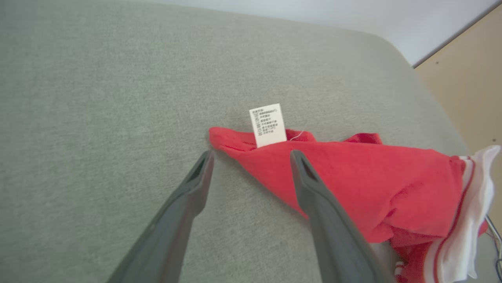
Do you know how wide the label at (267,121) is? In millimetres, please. About 24 millimetres across.
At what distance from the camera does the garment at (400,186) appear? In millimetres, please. Depth: 142 millimetres.
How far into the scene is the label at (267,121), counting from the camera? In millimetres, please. It's 148 millimetres away.
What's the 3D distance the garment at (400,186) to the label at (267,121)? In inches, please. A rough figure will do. I'd say 4 inches.
